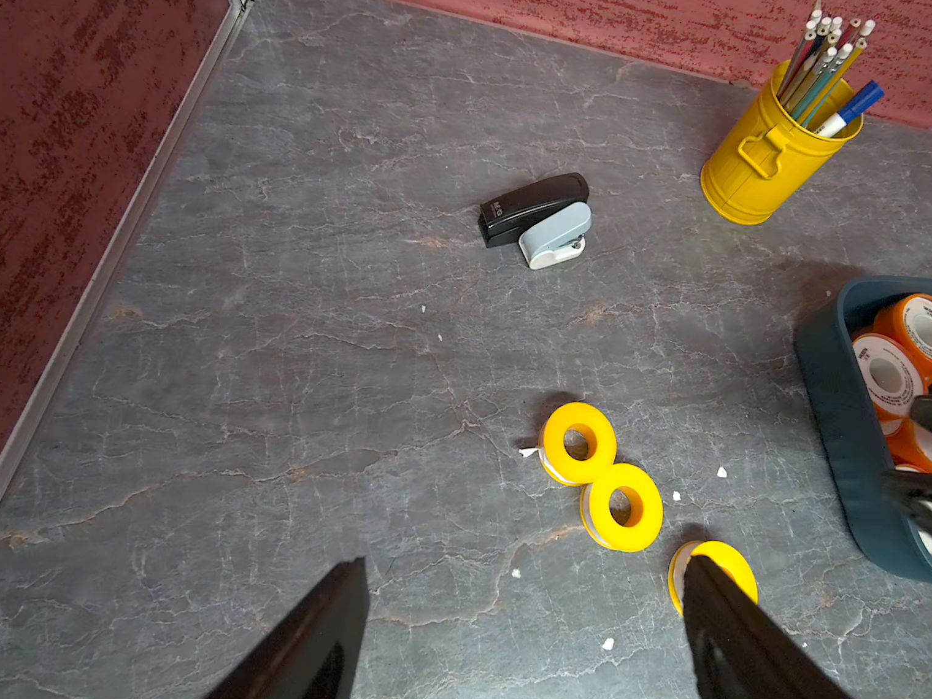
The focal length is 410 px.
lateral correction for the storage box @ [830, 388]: Right
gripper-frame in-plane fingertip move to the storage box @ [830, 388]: 10.7 inches right / 4.2 inches down
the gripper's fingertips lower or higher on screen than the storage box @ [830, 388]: Lower
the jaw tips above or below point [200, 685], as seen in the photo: Above
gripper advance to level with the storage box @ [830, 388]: 9.6 inches
